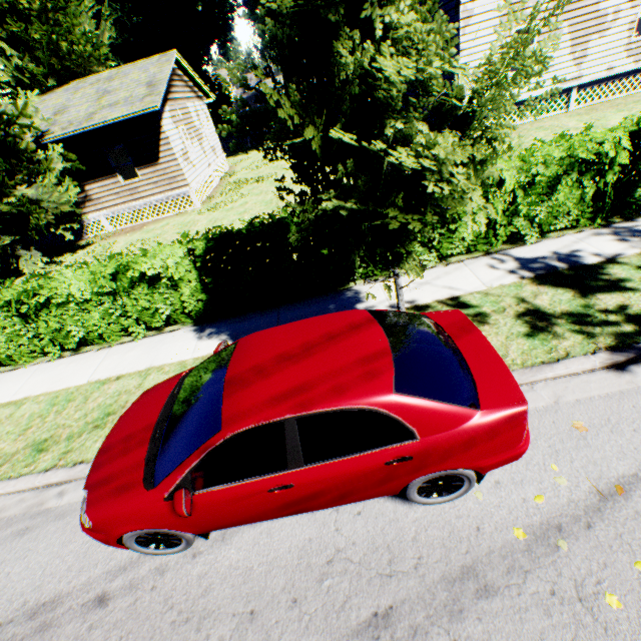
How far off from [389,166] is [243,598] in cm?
464

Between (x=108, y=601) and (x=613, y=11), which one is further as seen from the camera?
(x=613, y=11)

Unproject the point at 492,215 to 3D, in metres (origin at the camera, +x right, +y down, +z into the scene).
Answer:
(2.10, -1.28, 3.92)

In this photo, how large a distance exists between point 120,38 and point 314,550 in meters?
62.3

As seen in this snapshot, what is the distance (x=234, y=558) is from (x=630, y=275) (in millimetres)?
7070

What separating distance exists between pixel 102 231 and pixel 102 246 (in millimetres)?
3119

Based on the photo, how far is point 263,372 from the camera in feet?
10.5

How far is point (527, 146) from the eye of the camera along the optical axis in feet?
39.8

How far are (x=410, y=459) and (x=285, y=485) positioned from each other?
1141 millimetres

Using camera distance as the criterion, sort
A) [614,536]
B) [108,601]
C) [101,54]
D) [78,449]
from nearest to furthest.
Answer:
1. [614,536]
2. [108,601]
3. [78,449]
4. [101,54]

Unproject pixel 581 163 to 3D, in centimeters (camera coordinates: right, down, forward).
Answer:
(479, -288, 588)

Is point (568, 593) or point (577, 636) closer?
point (577, 636)

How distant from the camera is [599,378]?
161 inches

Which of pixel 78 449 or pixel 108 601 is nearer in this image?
pixel 108 601

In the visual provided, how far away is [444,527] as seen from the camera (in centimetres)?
321

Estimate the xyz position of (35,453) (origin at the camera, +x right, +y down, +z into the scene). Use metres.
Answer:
(-4.64, 2.16, 5.22)

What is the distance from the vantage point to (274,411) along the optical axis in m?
2.83

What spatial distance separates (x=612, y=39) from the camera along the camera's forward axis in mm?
13211

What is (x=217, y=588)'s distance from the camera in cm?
325

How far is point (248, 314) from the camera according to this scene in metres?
7.07

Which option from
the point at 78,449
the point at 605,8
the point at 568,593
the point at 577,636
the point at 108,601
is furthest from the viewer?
the point at 605,8

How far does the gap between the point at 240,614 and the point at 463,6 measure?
18530 mm

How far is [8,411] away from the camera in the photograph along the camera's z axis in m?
6.31
